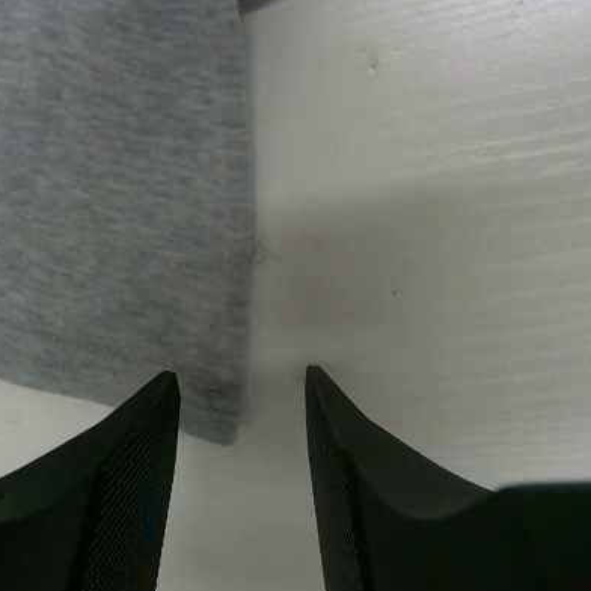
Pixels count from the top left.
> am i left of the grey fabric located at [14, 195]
no
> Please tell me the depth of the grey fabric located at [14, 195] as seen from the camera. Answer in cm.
16.2 cm
